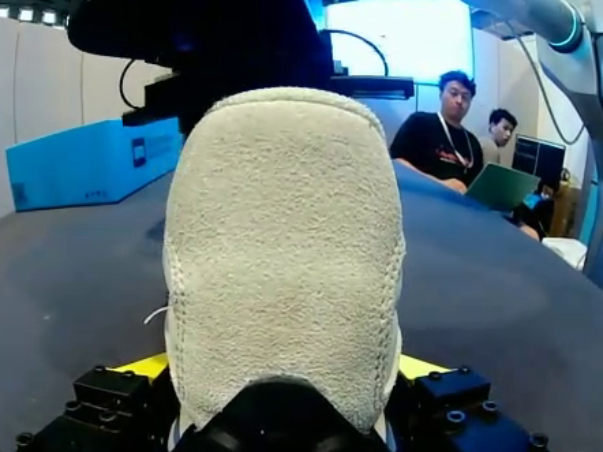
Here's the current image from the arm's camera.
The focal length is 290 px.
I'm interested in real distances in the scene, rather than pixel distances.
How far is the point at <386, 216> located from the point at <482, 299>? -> 17.9 cm
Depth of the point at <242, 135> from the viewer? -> 7.5 cm
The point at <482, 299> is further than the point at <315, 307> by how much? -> 12.1 cm
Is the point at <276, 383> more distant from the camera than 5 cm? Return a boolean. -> true
